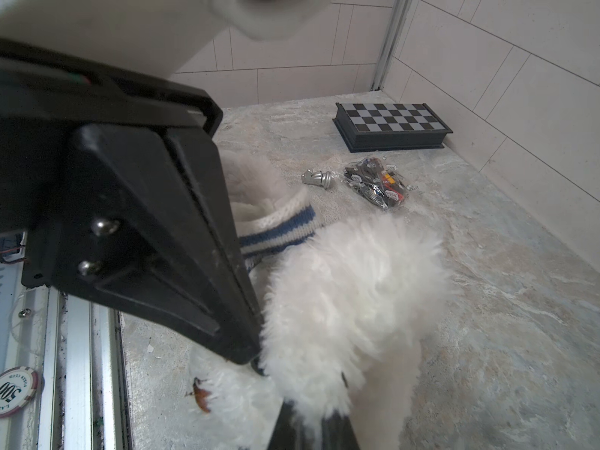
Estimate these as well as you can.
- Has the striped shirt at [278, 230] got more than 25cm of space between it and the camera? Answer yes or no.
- No
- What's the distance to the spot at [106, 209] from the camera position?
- 7.4cm
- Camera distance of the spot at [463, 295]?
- 36.4cm
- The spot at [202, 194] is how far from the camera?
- 8.7cm
